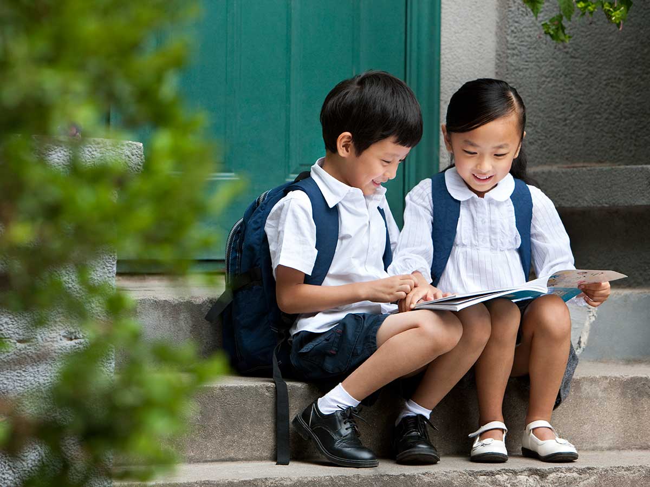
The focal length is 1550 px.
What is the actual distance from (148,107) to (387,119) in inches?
126

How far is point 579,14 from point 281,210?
2.49m

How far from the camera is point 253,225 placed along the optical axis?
4395mm

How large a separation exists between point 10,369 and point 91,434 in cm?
179

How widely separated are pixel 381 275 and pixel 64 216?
344 cm

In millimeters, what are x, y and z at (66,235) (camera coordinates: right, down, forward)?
(-197, -6, 1180)

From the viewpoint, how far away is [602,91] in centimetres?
637

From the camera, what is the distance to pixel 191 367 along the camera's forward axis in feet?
4.17

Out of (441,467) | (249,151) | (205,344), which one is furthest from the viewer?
(249,151)

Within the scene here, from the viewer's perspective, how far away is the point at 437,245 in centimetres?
459

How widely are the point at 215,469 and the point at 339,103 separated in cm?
121

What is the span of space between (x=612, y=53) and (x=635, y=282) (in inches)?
40.1

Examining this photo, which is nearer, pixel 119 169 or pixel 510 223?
pixel 119 169

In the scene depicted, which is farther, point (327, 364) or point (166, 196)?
point (327, 364)

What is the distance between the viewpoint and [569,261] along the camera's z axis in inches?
181

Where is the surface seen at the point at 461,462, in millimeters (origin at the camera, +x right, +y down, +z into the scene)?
(365, 584, 4133)

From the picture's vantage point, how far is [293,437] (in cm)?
415

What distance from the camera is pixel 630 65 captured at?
20.8 ft

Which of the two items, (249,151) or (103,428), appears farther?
(249,151)

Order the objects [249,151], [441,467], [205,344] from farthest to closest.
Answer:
1. [249,151]
2. [205,344]
3. [441,467]

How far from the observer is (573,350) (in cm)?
454

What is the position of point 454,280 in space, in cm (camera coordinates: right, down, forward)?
(38, 11, 456)

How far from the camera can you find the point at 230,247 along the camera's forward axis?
4.50 m
